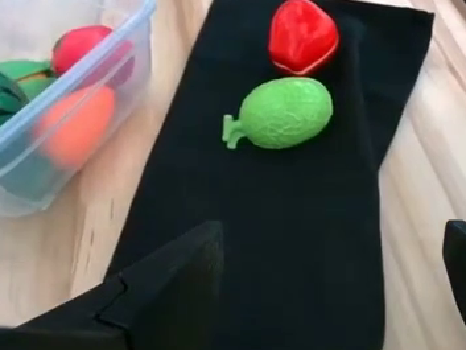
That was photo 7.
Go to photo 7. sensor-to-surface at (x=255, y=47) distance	0.385 m
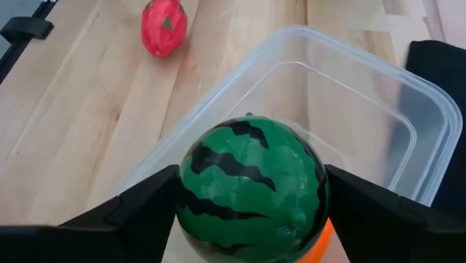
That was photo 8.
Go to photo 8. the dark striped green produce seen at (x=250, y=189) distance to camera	0.081 m
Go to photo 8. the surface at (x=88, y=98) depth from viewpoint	0.253 m
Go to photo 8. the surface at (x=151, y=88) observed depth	0.256 m
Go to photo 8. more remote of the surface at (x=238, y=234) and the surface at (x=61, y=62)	The surface at (x=61, y=62)
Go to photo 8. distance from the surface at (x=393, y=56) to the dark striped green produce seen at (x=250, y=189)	0.266 m
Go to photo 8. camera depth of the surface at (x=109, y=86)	0.259 m
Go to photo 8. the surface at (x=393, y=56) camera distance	0.263 m
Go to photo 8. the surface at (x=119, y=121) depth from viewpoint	0.239 m
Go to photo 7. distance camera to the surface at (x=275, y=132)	0.298 m
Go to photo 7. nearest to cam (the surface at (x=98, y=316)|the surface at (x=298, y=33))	The surface at (x=98, y=316)
